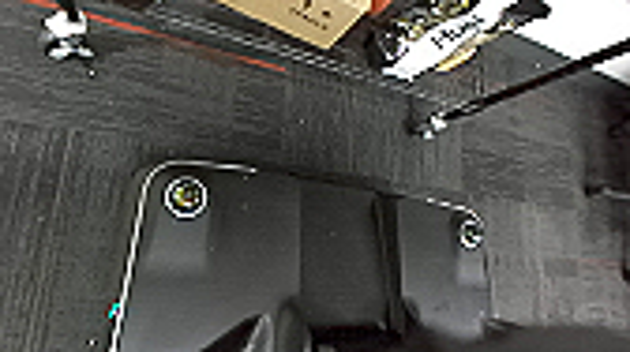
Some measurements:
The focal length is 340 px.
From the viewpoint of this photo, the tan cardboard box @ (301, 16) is 0.584 metres away.
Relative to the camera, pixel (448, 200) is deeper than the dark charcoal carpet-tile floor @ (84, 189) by 0.410 metres.
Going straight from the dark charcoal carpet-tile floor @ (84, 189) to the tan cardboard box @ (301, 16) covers 0.519 metres.
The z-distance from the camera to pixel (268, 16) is 0.597 metres.
